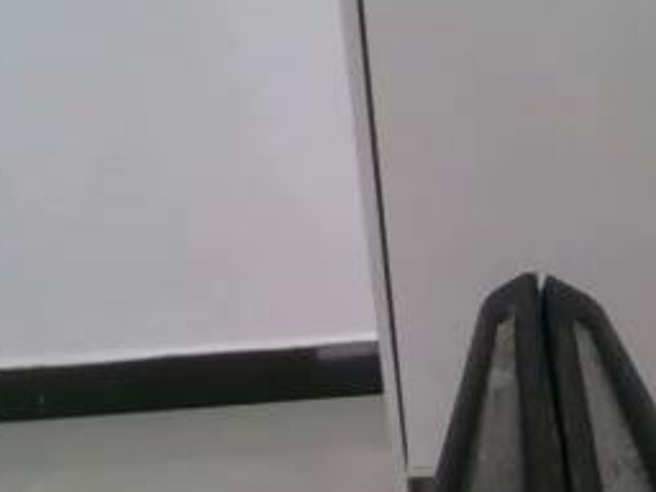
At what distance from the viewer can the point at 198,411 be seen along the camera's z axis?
0.677m

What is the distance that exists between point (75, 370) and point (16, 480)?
0.299ft

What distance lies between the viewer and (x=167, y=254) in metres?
0.622

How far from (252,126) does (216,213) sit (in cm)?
6.9

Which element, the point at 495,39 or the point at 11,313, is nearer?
the point at 495,39

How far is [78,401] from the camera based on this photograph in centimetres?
66.9

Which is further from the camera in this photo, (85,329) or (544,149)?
(85,329)

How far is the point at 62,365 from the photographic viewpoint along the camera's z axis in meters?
0.662

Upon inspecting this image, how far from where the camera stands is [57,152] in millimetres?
593

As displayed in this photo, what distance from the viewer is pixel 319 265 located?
2.034 feet

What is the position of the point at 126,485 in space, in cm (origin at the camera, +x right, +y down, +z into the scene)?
(-14.6, 17.7, 63.0)

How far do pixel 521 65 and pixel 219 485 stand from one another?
40.0 centimetres

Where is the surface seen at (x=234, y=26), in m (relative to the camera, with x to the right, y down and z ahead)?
(-0.054, -0.133, 0.547)

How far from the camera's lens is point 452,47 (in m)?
0.349

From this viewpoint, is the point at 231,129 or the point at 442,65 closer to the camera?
the point at 442,65

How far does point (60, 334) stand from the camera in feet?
2.151

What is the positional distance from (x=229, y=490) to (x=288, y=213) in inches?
8.08

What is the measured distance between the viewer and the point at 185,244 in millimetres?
618

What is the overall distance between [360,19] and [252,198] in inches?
10.43

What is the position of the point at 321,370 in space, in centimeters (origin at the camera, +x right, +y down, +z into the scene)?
(-0.4, 9.7, 65.5)

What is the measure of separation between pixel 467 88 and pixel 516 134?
0.031m
